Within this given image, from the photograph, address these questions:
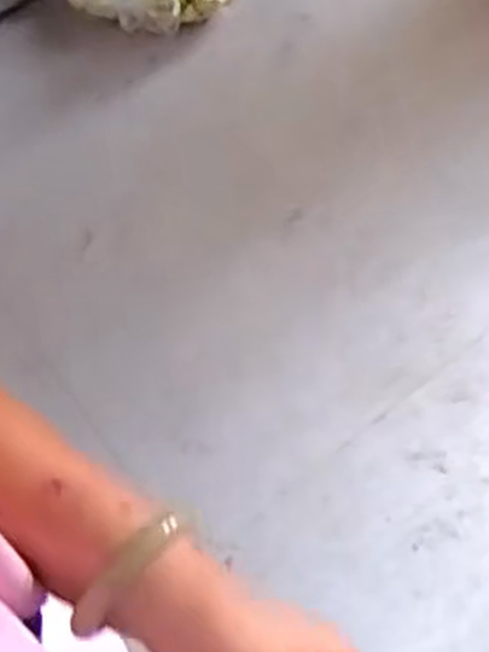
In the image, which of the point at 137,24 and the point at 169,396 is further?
the point at 137,24

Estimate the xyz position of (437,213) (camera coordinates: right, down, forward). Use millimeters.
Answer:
(344, -201, 1679)

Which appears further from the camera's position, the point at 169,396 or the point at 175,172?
the point at 175,172

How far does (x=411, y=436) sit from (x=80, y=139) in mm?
835

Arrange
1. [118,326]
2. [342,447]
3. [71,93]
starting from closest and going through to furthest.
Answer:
[342,447] → [118,326] → [71,93]

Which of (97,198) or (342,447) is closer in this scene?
(342,447)

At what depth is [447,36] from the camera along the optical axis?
188.8cm

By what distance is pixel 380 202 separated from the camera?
169.4cm

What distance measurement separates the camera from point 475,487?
148.4 centimetres

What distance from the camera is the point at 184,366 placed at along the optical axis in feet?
5.261

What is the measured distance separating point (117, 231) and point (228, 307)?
0.877 feet

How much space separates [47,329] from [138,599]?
4.238 ft

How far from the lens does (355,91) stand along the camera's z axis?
181.6cm

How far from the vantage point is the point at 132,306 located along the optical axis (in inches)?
66.10

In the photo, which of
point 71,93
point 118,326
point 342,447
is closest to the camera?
point 342,447

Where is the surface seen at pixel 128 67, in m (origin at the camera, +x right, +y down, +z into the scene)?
(-0.224, -0.501, 1.821)

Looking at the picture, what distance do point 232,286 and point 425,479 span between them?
465mm

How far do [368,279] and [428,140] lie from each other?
0.327m

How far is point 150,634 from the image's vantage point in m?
0.417

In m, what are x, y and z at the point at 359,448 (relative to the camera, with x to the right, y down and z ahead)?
(0.178, 0.187, 1.495)

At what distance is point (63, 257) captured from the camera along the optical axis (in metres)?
1.749

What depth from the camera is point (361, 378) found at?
5.052 feet

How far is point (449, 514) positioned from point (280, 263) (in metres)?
0.507
